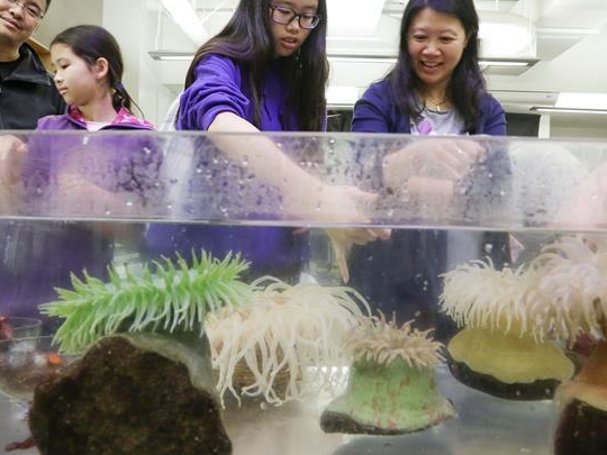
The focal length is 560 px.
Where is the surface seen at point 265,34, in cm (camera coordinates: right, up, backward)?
(-8, 43, -126)

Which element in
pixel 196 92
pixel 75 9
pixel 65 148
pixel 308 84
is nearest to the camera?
pixel 65 148

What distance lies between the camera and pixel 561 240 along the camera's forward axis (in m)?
0.71

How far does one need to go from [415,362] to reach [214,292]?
29 cm

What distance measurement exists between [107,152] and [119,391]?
292 mm

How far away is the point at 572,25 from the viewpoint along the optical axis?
6008 mm

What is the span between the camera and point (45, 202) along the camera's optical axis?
692 millimetres

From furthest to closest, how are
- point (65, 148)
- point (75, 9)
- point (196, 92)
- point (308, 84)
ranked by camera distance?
1. point (75, 9)
2. point (308, 84)
3. point (196, 92)
4. point (65, 148)

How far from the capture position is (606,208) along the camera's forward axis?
681 millimetres

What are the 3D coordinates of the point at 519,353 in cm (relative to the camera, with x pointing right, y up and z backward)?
(30, -18, -79)

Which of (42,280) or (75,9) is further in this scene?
(75,9)

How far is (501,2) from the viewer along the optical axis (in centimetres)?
675

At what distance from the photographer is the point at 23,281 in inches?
28.9

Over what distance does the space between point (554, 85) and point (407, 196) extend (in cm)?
798

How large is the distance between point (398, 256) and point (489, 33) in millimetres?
5743

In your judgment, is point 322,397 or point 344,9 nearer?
point 322,397

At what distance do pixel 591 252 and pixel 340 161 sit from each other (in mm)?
335

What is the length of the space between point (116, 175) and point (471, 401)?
556 millimetres

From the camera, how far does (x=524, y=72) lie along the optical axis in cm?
737

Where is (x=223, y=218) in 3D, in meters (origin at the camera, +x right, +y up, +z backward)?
(-0.10, 0.01, -0.70)

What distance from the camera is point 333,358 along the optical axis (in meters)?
0.75

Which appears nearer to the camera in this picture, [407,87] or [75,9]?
[407,87]

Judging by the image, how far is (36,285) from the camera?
73cm
